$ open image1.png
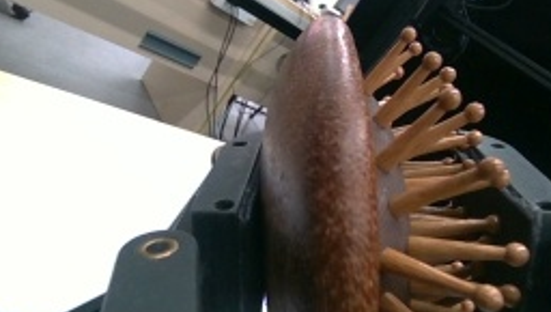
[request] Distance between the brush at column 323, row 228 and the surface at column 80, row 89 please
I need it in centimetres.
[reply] 195.3
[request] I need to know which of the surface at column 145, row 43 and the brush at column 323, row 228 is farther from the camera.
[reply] surface at column 145, row 43
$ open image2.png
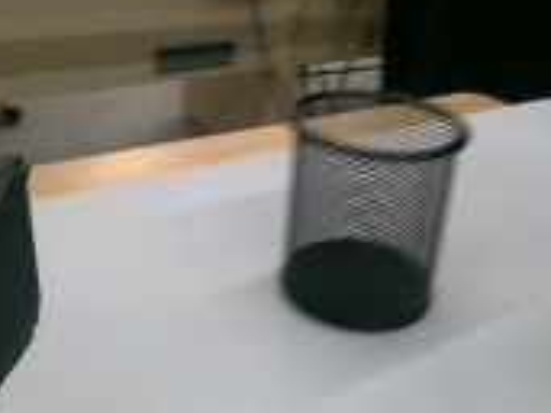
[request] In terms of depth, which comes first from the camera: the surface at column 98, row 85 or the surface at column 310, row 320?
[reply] surface at column 310, row 320
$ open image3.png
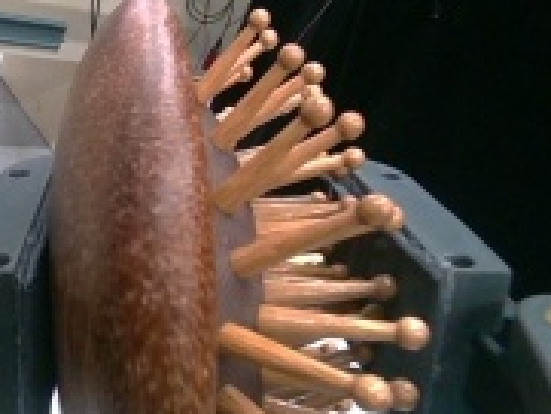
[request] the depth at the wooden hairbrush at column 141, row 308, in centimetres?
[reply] 6.7
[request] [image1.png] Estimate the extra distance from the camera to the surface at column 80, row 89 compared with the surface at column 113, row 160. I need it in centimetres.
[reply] 142.5
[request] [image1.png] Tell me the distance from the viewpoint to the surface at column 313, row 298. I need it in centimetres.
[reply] 6.8
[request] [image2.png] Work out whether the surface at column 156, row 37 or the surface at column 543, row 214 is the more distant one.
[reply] surface at column 156, row 37
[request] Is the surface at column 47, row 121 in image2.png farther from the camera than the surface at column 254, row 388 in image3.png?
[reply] yes
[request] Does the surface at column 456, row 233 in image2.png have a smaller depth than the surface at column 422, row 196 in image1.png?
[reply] no
